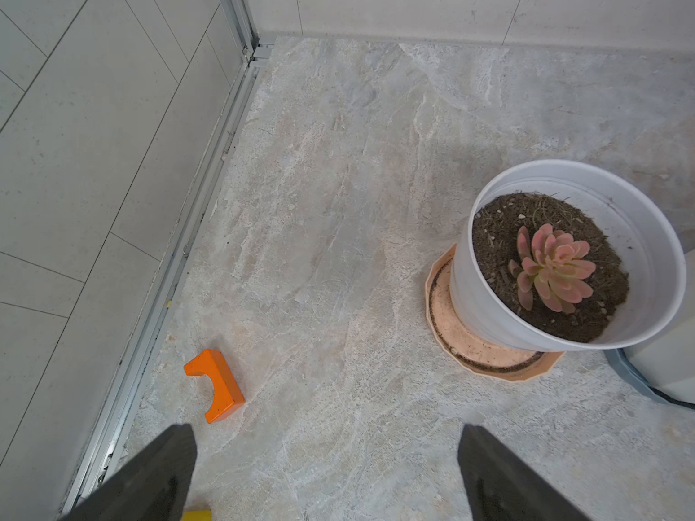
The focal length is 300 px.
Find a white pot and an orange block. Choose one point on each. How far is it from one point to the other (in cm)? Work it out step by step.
White pot: at (627, 216), depth ≈ 21.9 cm
Orange block: at (208, 365), depth ≈ 29.3 cm
Gap in the image plane ≈ 35.6 cm
Depth gap = 29.3 - 21.9 = 7.4 cm
Straight-line distance = √(gap in the image plane² + depth gap²) = √(35.6² + 7.4²) = 36.4 cm
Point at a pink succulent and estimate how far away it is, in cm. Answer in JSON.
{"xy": [552, 271], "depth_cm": 21.9}
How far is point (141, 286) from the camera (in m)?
0.390
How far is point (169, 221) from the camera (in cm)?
41.9
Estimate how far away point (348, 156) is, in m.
0.394
